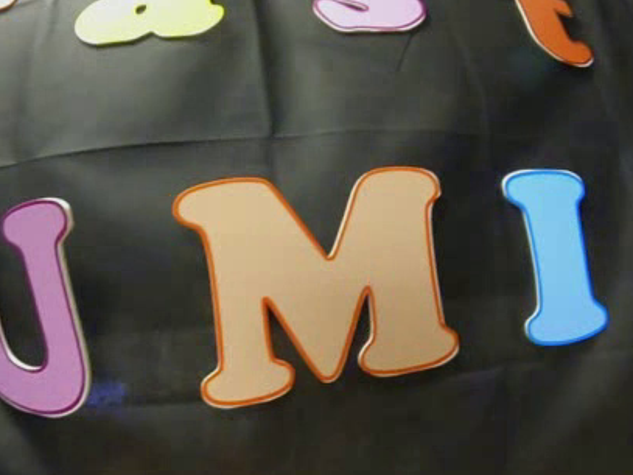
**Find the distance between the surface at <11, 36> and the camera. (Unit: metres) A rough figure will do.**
Somewhere near 0.69 metres.

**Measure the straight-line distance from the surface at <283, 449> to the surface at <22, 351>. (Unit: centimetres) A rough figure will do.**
I get 39 centimetres.

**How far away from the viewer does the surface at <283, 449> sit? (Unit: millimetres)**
Maybe 611 millimetres.

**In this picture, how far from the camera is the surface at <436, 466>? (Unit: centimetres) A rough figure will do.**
65 centimetres, roughly.

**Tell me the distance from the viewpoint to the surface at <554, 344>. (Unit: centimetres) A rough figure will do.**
Approximately 69 centimetres.

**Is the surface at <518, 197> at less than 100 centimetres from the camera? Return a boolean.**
True

